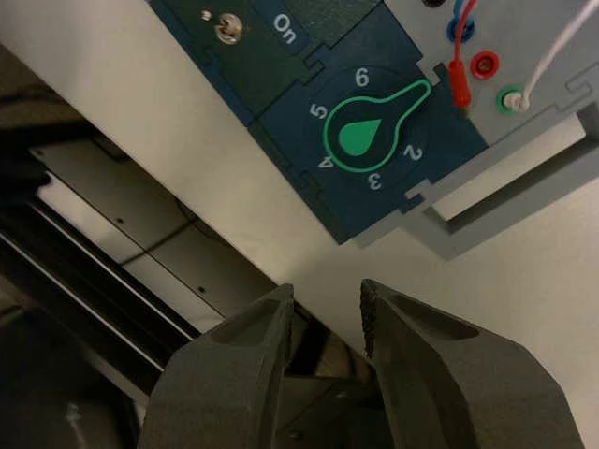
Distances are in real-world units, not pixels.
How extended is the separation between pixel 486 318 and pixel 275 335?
308mm

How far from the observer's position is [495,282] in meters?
0.331

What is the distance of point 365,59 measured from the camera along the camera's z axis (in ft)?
0.737

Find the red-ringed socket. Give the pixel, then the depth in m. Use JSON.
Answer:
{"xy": [486, 64], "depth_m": 0.207}

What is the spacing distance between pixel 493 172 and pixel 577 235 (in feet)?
0.266

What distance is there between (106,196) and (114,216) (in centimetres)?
3.1

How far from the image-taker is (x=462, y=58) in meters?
0.210

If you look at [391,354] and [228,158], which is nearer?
[391,354]

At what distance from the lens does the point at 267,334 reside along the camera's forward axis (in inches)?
3.60

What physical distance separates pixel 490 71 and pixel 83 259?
418mm

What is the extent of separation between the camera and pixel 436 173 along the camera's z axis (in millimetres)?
233

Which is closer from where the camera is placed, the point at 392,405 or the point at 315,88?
the point at 392,405

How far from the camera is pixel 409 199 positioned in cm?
24.3

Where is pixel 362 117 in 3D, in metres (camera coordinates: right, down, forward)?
(0.034, -0.058, 0.216)

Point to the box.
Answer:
[521, 168]

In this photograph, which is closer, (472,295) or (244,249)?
(472,295)

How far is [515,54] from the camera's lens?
0.203 metres

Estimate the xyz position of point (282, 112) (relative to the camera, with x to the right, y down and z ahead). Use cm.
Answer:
(-1.1, -7.0, 24.8)

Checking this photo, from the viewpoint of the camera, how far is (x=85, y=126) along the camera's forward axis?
0.450m
